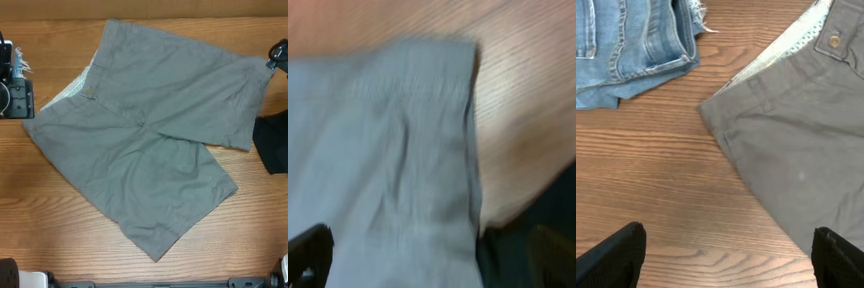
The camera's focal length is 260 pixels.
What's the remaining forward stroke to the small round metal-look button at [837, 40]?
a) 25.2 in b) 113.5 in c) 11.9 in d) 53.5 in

c

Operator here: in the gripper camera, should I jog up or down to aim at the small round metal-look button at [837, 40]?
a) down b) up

b

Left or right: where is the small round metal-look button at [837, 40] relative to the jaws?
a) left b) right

b

